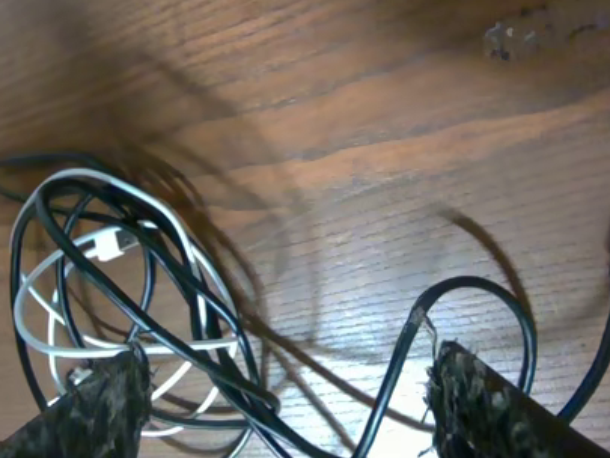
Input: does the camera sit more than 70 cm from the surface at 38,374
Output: no
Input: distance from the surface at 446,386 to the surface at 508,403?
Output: around 1.6 cm
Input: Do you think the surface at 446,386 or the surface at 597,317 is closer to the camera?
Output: the surface at 446,386
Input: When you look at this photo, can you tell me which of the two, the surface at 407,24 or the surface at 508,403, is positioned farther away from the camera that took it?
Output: the surface at 407,24
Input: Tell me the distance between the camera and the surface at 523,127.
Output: around 19.3 cm
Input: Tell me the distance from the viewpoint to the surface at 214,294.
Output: around 23.9 cm
